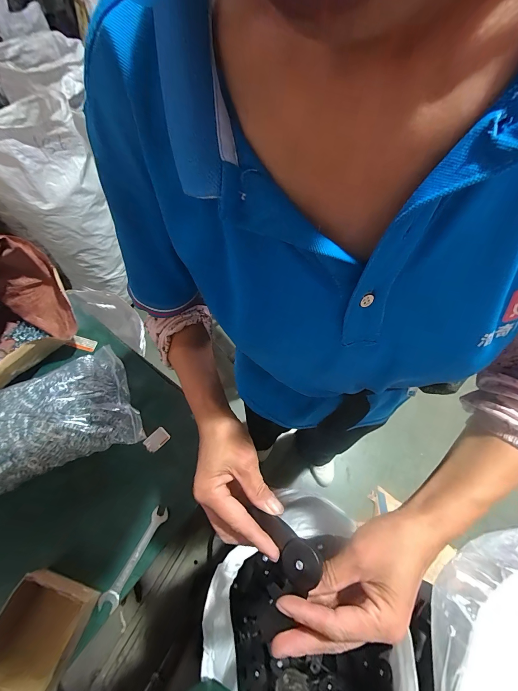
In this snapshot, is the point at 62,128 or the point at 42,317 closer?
the point at 42,317

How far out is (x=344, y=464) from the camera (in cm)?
123.3

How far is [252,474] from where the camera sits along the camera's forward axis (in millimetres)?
270

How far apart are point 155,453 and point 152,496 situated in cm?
6.7

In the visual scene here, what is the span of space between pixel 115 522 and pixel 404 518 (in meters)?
0.42

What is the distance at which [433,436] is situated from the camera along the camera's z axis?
1313 mm

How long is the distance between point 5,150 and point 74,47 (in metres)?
0.58

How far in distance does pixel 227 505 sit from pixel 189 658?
26.92 inches

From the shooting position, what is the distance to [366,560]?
23.7 centimetres

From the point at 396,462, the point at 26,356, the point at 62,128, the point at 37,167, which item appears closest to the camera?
the point at 26,356

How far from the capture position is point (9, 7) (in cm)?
115.8

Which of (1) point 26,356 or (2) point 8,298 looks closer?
(1) point 26,356

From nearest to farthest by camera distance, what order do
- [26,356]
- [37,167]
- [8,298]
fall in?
1. [26,356]
2. [8,298]
3. [37,167]

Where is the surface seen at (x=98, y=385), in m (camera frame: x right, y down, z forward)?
(-0.274, 0.069, 0.483)

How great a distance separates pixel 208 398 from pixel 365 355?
6.41 inches

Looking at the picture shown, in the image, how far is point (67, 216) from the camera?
1.16 m

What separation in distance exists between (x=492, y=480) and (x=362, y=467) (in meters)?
1.09

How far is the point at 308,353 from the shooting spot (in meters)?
0.25

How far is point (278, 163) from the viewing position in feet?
0.50

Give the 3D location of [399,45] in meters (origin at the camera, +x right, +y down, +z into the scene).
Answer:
(0.055, -0.118, 0.112)

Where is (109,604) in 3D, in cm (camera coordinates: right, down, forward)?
(-20.6, 35.7, 39.1)

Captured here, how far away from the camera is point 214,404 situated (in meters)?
0.30

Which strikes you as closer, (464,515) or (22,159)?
(464,515)
